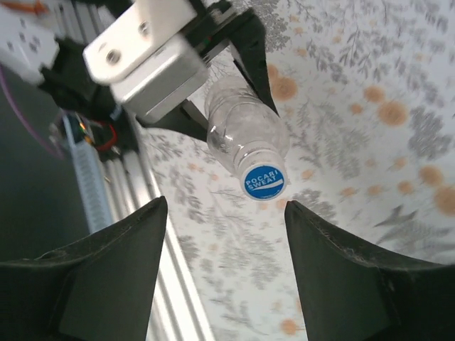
[INFO] the white bottle cap seen at (x=261, y=170) real width: 28 mm
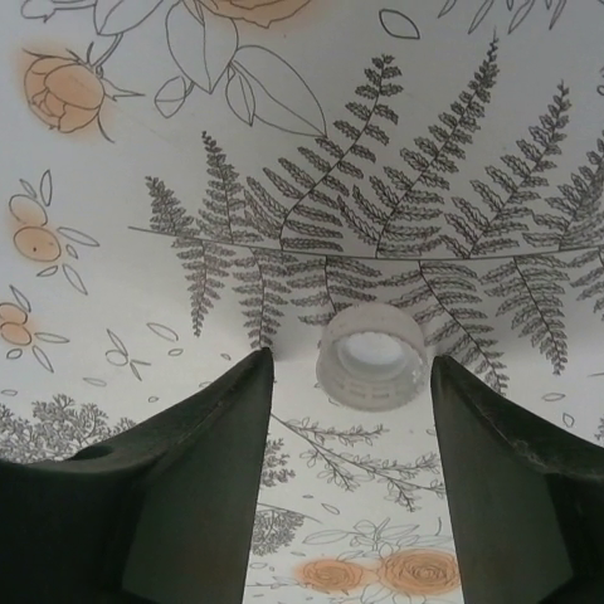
[INFO] the white cap seen at (x=373, y=364) real width: 31 mm
